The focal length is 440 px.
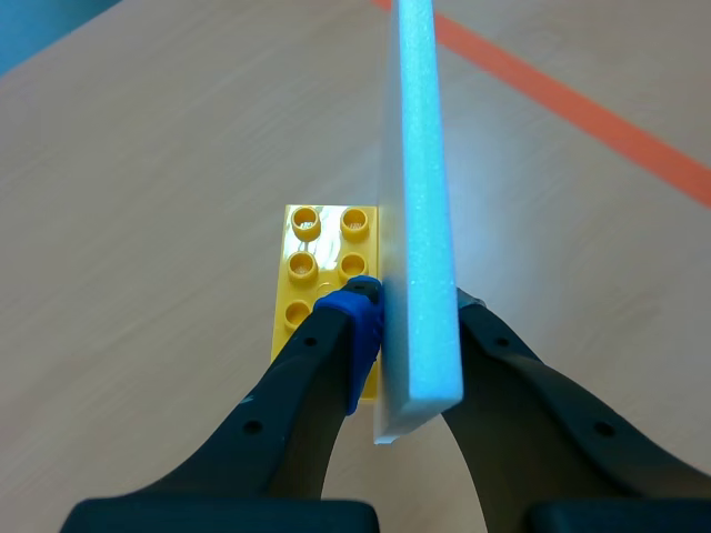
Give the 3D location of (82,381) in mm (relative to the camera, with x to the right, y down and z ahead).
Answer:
(-148, 56, 230)

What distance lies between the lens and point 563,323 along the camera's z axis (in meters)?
0.20

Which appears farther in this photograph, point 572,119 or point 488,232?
point 572,119

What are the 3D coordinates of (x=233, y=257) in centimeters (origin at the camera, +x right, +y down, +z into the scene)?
(-7.1, -1.1, 24.6)

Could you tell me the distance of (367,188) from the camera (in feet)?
0.82

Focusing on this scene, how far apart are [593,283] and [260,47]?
10.88 inches

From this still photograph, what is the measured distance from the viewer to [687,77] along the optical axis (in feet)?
0.81

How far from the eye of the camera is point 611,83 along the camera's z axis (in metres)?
0.25

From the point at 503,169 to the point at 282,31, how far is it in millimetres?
201

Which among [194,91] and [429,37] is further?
[194,91]

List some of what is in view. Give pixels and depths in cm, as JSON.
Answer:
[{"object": "card", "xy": [420, 167], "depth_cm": 8.7}]

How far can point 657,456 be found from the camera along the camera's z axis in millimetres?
62

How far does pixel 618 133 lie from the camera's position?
0.24m

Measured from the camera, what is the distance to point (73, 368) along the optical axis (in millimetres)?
234

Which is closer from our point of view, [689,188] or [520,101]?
[689,188]

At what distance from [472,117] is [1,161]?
332 mm

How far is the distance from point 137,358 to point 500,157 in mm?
227

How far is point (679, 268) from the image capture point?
20.2cm
